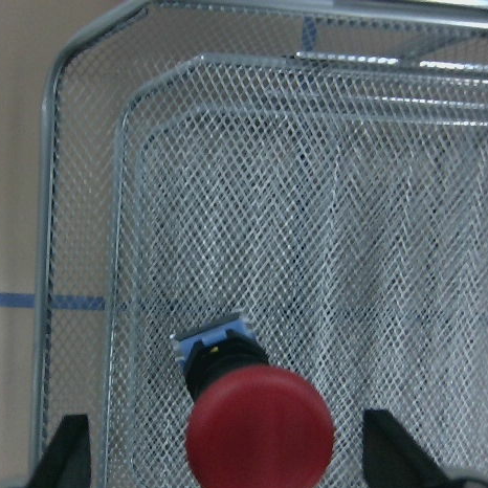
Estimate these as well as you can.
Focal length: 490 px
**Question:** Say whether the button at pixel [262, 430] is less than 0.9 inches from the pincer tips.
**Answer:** No

